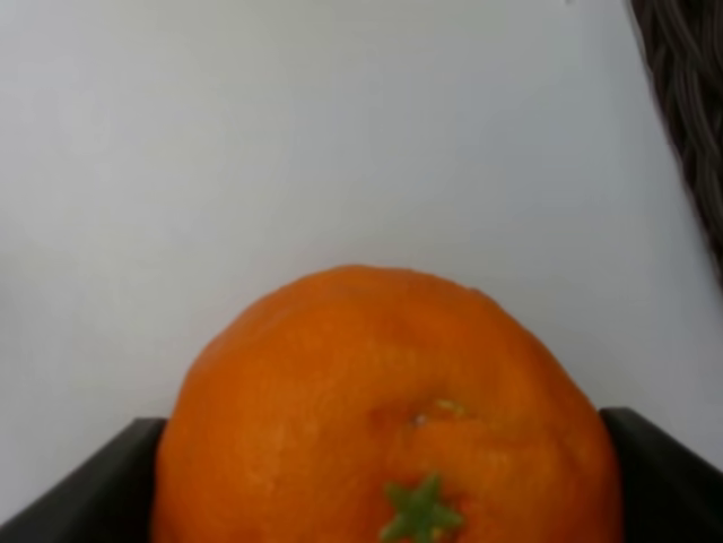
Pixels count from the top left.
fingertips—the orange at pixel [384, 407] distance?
The gap is 2.8cm.

